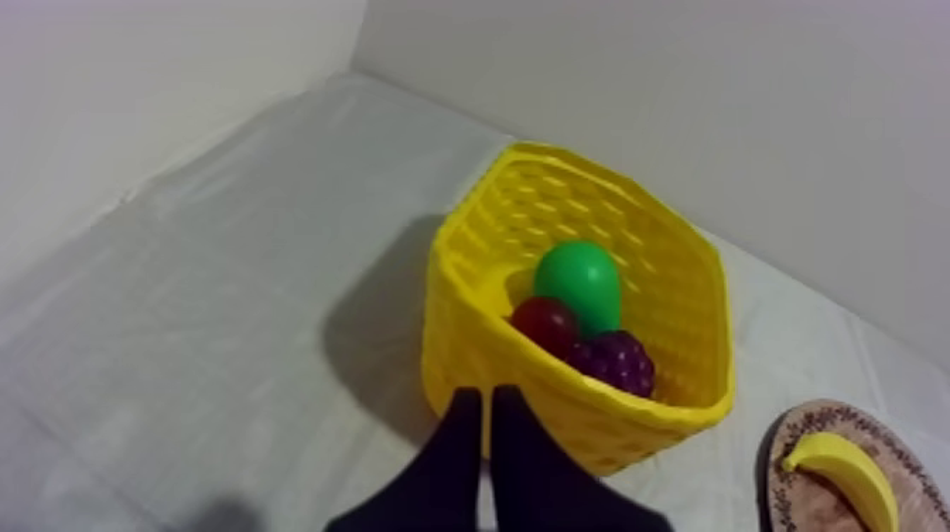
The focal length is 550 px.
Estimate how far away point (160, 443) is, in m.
0.247
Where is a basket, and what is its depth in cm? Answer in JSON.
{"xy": [546, 200], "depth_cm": 43.4}
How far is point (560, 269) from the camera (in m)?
0.397
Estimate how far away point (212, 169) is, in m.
0.447
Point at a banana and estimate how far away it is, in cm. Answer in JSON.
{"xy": [833, 464], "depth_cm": 35.9}
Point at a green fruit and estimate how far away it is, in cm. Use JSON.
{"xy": [576, 276], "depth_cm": 39.2}
